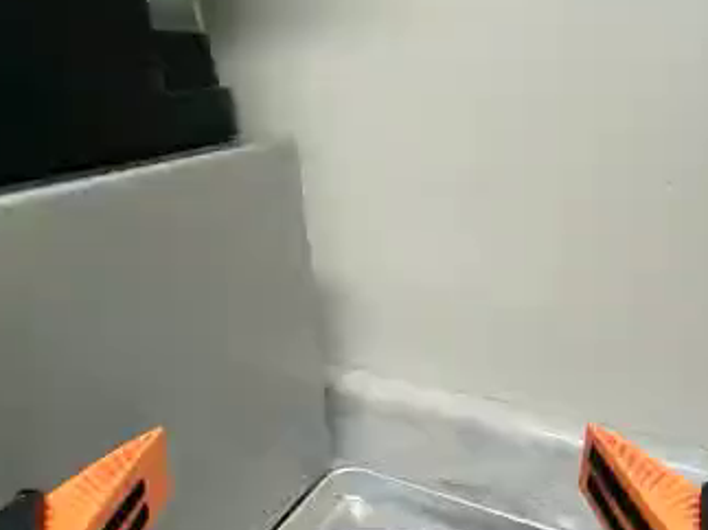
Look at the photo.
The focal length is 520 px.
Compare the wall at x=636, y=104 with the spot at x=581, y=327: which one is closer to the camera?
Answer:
The wall at x=636, y=104
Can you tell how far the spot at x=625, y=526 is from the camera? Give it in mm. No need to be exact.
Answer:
141 millimetres
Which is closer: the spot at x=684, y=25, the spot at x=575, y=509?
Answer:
The spot at x=684, y=25
